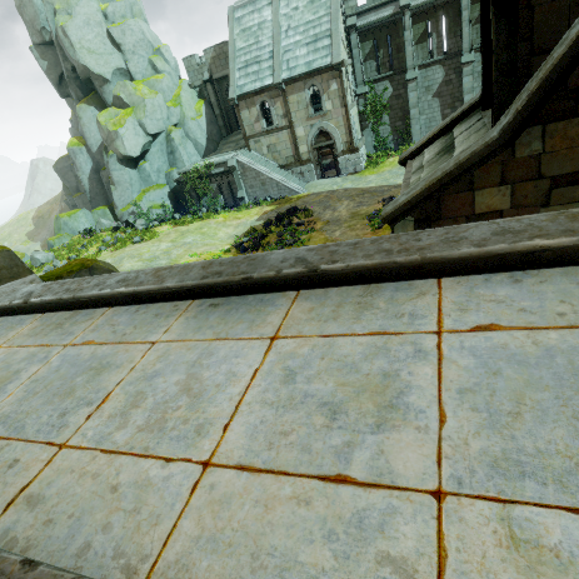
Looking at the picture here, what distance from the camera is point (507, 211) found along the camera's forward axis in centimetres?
735

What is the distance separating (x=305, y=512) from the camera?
193cm

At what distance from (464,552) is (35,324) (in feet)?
18.2

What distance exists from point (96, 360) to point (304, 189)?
2918 centimetres

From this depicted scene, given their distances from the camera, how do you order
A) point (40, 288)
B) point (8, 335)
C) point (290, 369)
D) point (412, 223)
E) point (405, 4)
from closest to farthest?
point (290, 369)
point (8, 335)
point (40, 288)
point (412, 223)
point (405, 4)

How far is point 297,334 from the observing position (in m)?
3.37

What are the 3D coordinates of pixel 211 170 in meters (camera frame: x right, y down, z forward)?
(-6.30, -9.43, 32.47)

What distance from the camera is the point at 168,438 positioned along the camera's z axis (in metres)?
2.63

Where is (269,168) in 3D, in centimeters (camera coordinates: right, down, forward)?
(-170, -961, 3277)

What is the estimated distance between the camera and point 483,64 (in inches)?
354

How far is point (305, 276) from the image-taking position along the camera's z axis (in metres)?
3.88

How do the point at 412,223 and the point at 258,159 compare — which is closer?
the point at 412,223

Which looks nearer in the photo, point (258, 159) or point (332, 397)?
point (332, 397)

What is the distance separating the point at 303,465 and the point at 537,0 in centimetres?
773

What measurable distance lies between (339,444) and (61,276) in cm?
1265

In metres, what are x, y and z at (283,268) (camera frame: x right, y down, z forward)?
(-0.07, -0.20, 4.08)

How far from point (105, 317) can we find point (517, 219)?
177 inches

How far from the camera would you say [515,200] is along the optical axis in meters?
7.22

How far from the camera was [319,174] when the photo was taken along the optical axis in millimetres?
32903

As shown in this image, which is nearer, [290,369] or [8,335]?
[290,369]

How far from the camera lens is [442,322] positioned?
3032mm

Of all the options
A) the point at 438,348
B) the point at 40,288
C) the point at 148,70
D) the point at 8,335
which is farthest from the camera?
the point at 148,70

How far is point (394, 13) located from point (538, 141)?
29426 millimetres
